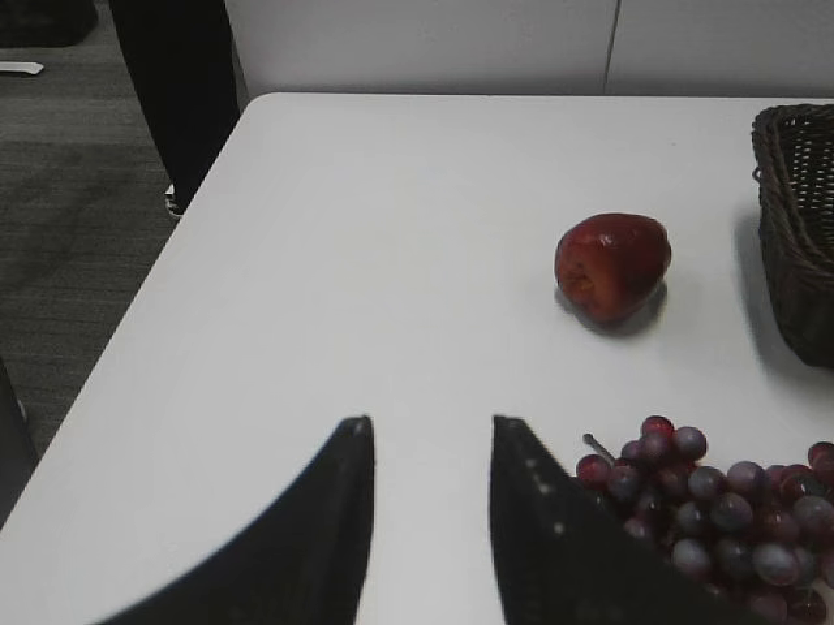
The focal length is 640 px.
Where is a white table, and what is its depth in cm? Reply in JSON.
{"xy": [392, 261], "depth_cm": 49.6}
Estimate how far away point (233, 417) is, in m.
0.411
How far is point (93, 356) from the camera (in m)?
1.366
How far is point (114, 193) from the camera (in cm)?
174.0
